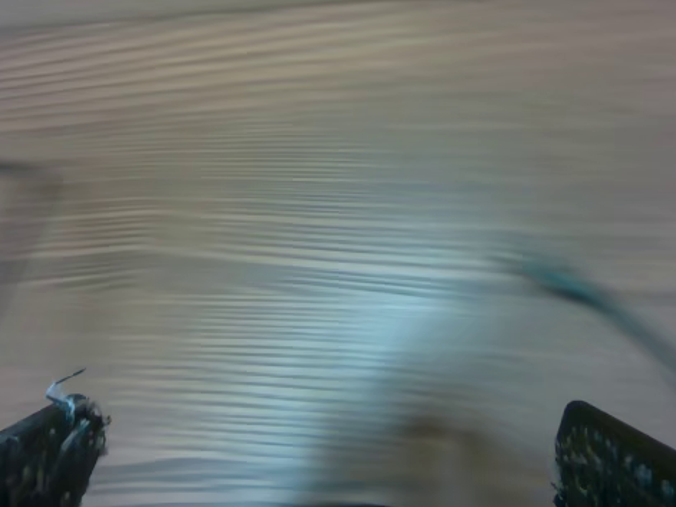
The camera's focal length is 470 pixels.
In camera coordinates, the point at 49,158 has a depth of 269 millimeters.
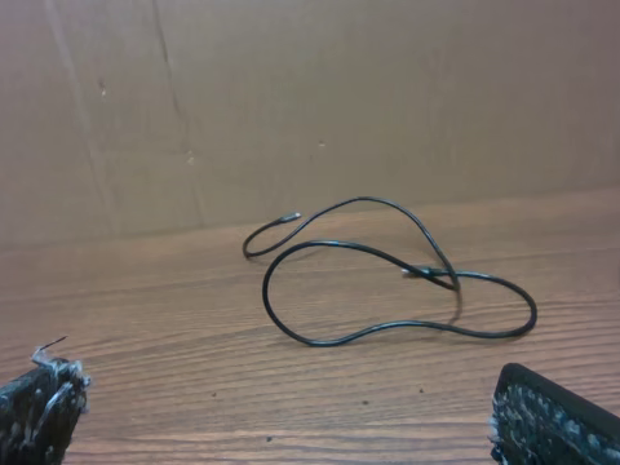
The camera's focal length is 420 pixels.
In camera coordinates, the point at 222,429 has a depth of 308 millimeters.
